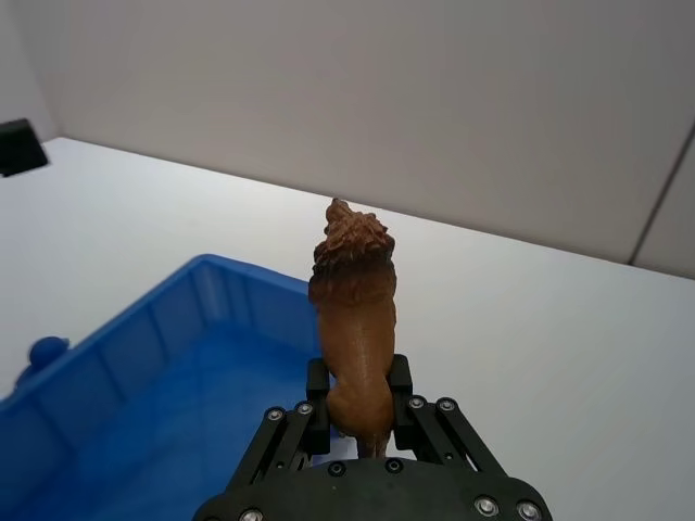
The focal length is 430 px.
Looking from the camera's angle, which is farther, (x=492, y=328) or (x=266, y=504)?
(x=492, y=328)

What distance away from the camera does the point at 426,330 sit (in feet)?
1.325

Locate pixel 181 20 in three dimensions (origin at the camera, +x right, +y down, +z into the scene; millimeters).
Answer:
(-215, -317, 556)

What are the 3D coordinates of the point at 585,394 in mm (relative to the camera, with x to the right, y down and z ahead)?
(196, 109, 346)

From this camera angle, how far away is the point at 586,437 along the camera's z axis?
1.039ft

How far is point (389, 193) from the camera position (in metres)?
0.570

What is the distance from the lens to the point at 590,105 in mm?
414

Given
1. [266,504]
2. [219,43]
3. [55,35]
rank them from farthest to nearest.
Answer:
[55,35] → [219,43] → [266,504]

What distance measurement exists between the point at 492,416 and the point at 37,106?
2.837 ft

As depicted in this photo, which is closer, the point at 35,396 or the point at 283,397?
the point at 35,396

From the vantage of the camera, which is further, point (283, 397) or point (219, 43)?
point (219, 43)

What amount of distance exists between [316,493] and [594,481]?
10.86 inches

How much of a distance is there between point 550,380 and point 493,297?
103mm

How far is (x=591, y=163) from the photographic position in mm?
442

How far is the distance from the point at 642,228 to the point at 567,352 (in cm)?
18.5

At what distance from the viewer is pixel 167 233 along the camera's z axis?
1.754ft

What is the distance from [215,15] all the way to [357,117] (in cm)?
22.3

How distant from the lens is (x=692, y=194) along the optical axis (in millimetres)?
418

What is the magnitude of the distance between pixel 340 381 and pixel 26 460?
0.809 ft

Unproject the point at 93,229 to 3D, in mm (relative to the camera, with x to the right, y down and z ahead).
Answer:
(-323, -40, 544)

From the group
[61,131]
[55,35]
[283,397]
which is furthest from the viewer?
[61,131]

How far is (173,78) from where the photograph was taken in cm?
61.5

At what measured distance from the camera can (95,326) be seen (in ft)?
1.369
